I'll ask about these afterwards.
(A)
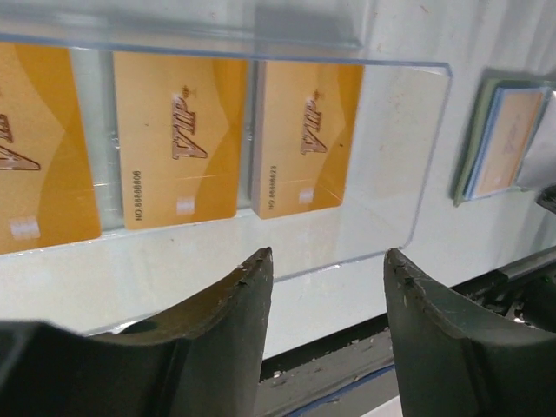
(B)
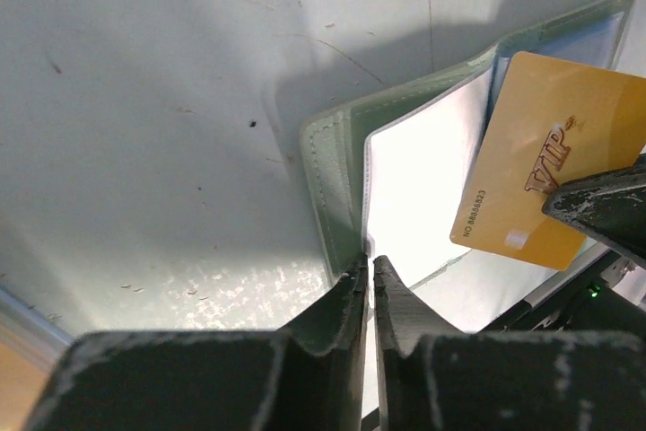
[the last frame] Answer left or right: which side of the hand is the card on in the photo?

right

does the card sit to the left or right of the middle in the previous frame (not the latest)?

left

